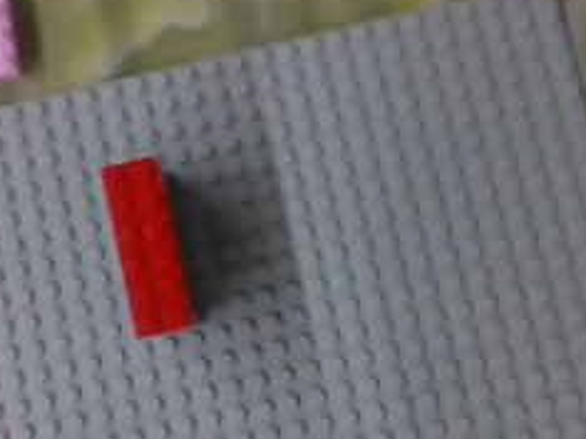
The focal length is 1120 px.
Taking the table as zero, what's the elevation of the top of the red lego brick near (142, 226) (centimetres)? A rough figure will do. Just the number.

4

